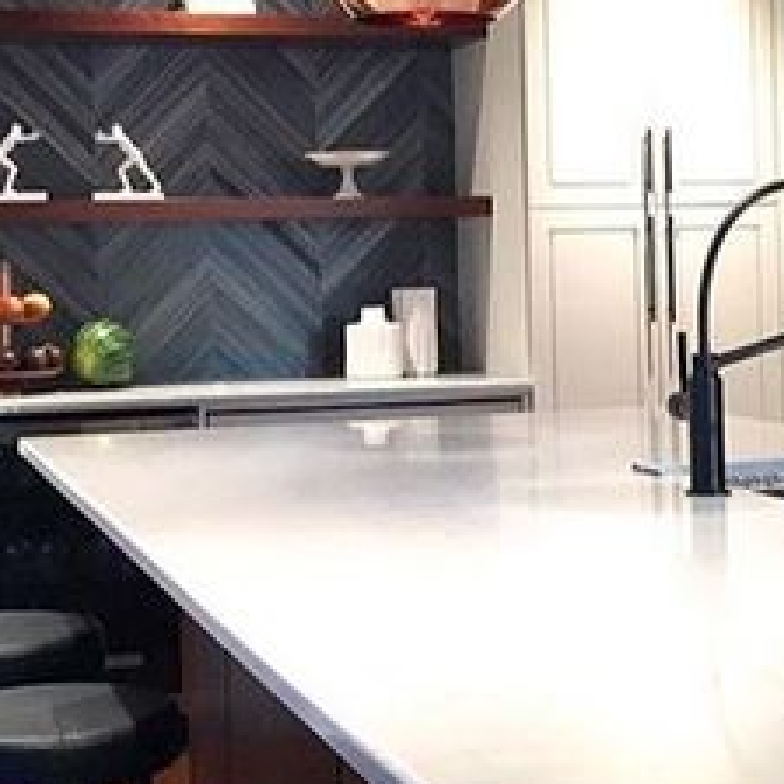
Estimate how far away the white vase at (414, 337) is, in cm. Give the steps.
Edges: (414, 286), (418, 379)
True span ~ 27.6 cm
Span in the image = sqrt((418 - 414)**2 + (379 - 286)**2) = 93 px
Focal length ~ 1860 px
Distance = focal length * true span / span in the image = 1860 * 27.6 / 93 = 552.0 cm
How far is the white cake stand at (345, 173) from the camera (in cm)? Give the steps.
Edges: (303, 157), (386, 157)
True span ~ 24.7 cm
Span in the image = 386 - 303 = 83 px
Distance = focal length * true span / span in the image = 1860 * 24.7 / 83 = 553.5 cm
